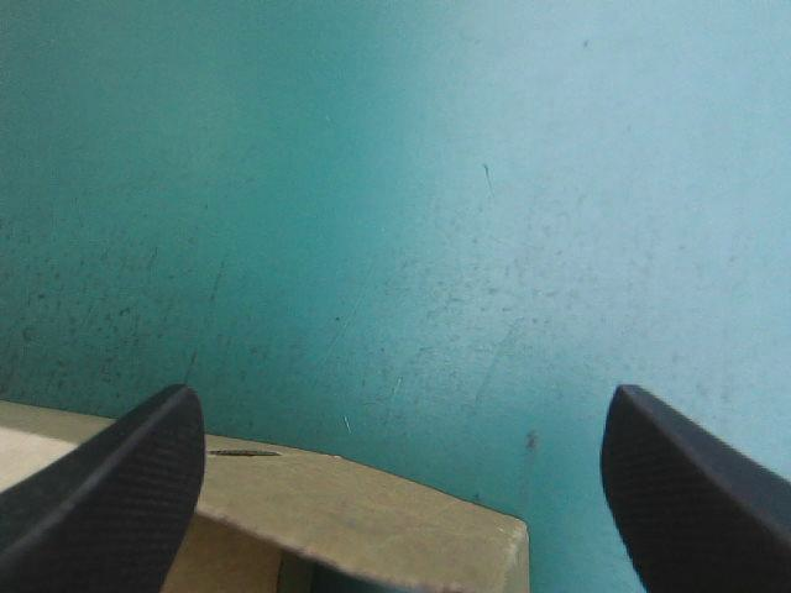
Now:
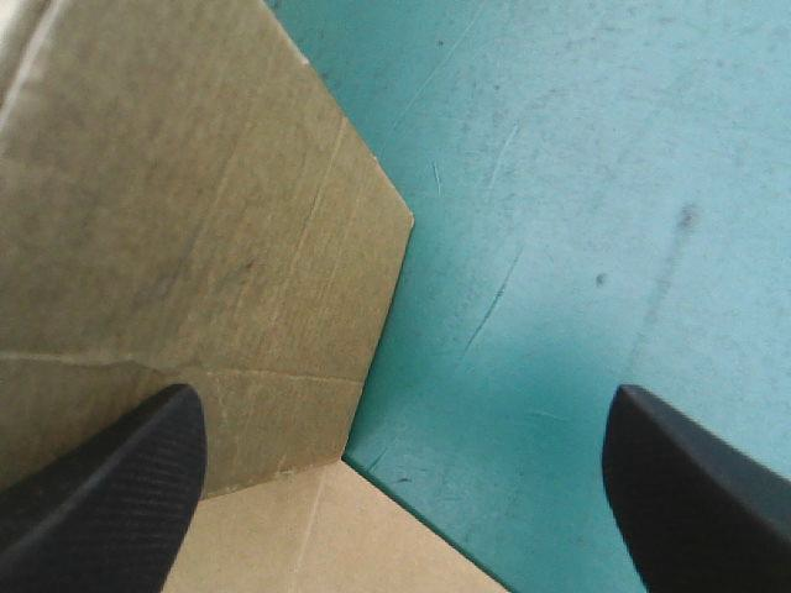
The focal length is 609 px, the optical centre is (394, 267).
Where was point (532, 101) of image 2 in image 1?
[408, 359]
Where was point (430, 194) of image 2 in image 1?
[344, 438]
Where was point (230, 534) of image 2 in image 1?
out of view
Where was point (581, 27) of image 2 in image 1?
[435, 300]
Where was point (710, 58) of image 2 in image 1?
[527, 317]
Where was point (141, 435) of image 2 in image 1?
on the gripper
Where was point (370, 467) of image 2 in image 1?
out of view
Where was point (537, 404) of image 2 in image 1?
out of view
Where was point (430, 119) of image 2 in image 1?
[337, 378]
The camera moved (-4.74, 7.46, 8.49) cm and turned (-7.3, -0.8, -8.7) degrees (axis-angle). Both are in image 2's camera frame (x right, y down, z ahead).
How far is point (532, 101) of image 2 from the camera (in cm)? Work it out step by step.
Match in image 1: (408, 359)
Lens distortion: small
Corrected for the turn = (408, 359) rotated by (7.3, 0.8, 8.7) degrees = (408, 283)
Disparity in y = 283 - 101 = 182 px
Pixels from centre = 283 - 267 = 16 px
Depth = (focal length · move down - pixels from centre · move ahead) / disparity = (609 · 7.46 - 16 · 8.49) / 182 = (4543.14 - 135.84) / 182 = 4407.3 / 182 = 24.2 cm
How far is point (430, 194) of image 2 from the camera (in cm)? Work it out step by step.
Match in image 1: (344, 438)
Lens distortion: small
Corrected for the turn = (344, 438) rotated by (7.3, 0.8, 8.7) degrees = (335, 348)
Disparity in y = 348 - 194 = 154 px
Pixels from centre = 348 - 267 = 81 px
Depth = (focal length · move down - pixels from centre · move ahead) / disparity = (609 · 7.46 - 81 · 8.49) / 154 = (4543.14 - 687.69) / 154 = 3855.45 / 154 = 25.0 cm
